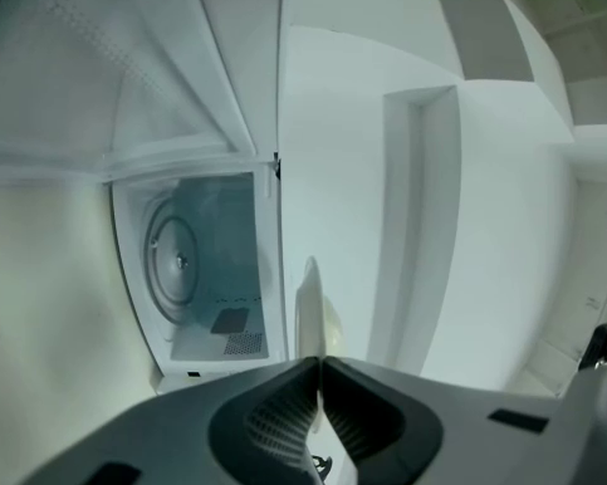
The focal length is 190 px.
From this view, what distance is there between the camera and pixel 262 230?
0.23 meters

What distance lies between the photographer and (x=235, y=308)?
16.35 inches

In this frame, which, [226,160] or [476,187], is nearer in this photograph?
[226,160]

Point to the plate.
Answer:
(311, 308)

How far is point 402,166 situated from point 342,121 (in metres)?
0.23

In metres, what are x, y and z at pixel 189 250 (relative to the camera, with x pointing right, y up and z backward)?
(-0.250, -0.014, -0.388)

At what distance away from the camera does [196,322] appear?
341 mm

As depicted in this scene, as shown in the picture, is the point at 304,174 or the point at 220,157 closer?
the point at 220,157

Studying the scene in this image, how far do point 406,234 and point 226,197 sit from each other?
538 millimetres

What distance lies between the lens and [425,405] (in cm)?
4.1

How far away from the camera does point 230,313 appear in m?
0.39

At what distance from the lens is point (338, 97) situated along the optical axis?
471 millimetres

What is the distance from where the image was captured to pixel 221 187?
0.43m

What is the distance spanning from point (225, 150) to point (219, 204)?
31.5cm

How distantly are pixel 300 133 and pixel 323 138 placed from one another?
0.06m

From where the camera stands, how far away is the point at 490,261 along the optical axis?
17.67 inches

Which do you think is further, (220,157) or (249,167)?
(249,167)

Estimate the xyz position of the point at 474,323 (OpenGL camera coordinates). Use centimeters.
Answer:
(62.2, -28.5, -49.3)
